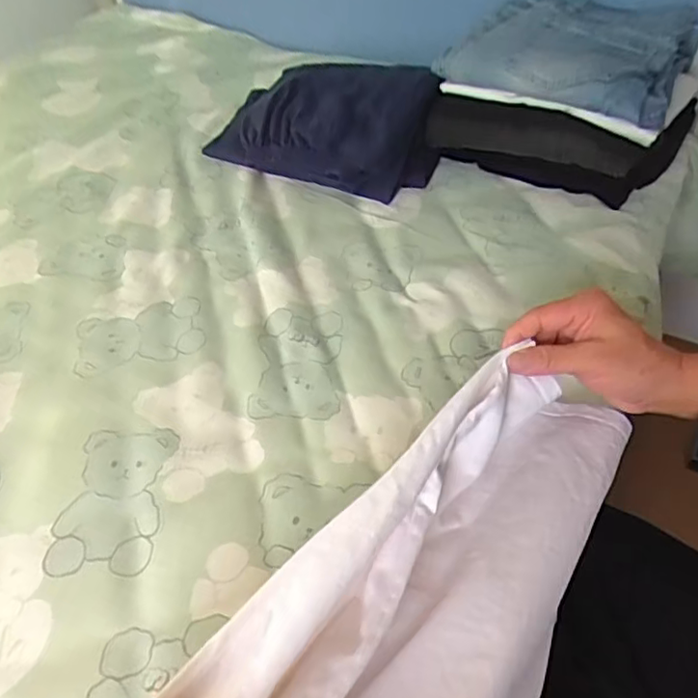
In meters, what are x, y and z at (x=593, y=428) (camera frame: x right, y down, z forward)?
(0.211, 0.069, 0.523)

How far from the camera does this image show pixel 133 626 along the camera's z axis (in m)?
0.446

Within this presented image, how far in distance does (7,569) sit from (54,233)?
455 mm

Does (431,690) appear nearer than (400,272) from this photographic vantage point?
Yes

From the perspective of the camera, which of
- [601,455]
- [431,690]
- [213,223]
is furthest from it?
[213,223]

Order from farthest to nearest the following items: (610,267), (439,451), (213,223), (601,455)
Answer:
(213,223) → (610,267) → (601,455) → (439,451)

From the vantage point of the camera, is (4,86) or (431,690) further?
(4,86)

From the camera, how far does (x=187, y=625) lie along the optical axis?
446 mm

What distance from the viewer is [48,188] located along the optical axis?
85.2cm

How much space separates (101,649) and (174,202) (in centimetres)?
55.4

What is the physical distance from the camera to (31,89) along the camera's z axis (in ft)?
3.452

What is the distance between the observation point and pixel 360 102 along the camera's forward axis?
79.3cm

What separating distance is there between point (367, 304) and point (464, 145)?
30.5 cm

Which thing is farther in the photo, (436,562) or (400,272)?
(400,272)

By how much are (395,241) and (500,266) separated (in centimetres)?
13.0

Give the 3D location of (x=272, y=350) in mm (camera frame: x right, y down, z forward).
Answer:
(-80, 2, 636)

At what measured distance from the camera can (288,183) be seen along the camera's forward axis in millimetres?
838

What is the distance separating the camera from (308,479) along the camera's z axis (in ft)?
1.735

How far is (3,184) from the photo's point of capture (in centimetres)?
85.1

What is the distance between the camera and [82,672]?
0.425 metres

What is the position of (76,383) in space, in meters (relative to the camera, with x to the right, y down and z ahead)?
(-0.274, 0.034, 0.611)

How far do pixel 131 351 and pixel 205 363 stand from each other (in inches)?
3.37

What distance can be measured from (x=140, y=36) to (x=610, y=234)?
94.2cm
